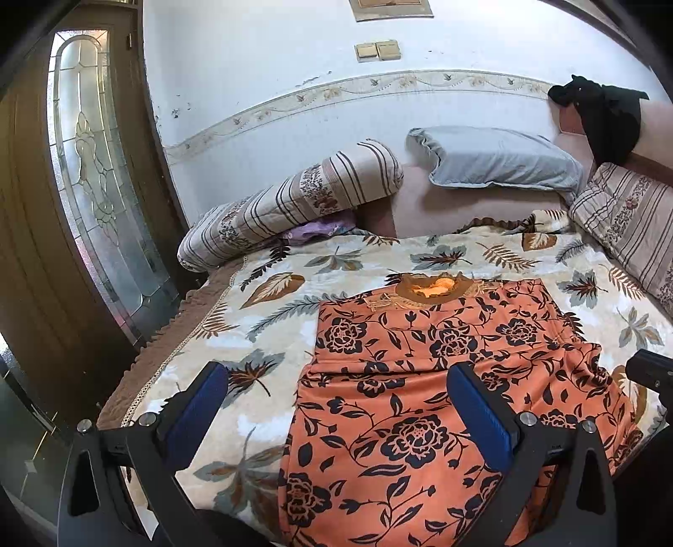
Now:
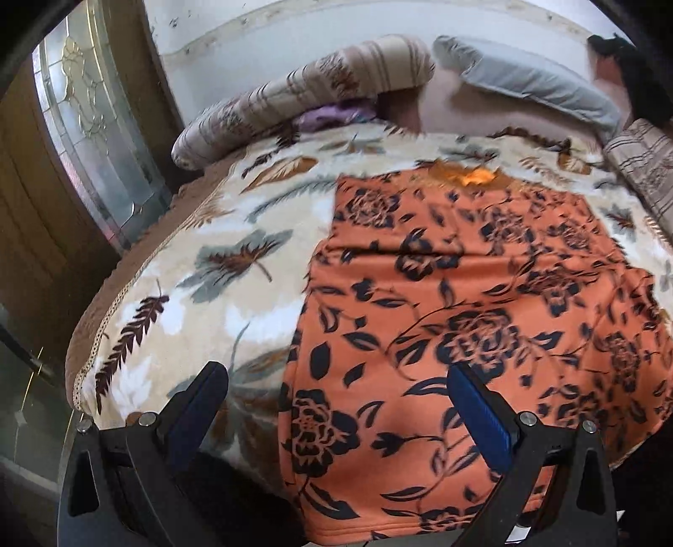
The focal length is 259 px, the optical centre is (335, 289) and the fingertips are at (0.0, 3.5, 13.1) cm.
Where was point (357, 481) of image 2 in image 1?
[331, 530]
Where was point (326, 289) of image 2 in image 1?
[309, 405]
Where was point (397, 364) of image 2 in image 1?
[355, 456]
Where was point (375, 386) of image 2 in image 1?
[340, 470]
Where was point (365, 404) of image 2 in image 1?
[334, 481]
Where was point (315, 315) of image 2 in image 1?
[301, 424]
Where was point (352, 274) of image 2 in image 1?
[327, 394]
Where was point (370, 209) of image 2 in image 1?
[343, 337]
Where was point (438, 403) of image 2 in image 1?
[383, 481]
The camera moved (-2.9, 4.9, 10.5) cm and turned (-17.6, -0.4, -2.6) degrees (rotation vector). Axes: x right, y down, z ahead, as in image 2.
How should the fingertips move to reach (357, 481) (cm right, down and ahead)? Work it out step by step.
In image 1: (331, 530)
Lens distortion: too large to triangulate
Depth ≈ 14.9 cm
Right of the camera ≈ 1.6 cm
Down from the camera ≈ 13.9 cm
From the fingertips = (right, down, depth) − fingertips = (1.6, 13.9, 14.9) − (0.0, 3.5, 13.1) = (1.6, 10.4, 1.8) cm
Between the fingers? no
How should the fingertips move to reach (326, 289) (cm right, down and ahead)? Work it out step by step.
In image 1: (309, 405)
Lens distortion: too large to triangulate
Depth ≈ 24.7 cm
Right of the camera = (x − centre x) × depth ÷ focal length = (326 − 335) × 24.7 ÷ 259 = -0.9 cm
Down from the camera = (y − centre y) × depth ÷ focal length = (289 − 289) × 24.7 ÷ 259 = 0.0 cm
From the fingertips = (right, down, depth) − fingertips = (-0.9, 0.0, 24.7) − (0.0, 3.5, 13.1) = (-0.9, -3.5, 11.6) cm
Between the fingers? no
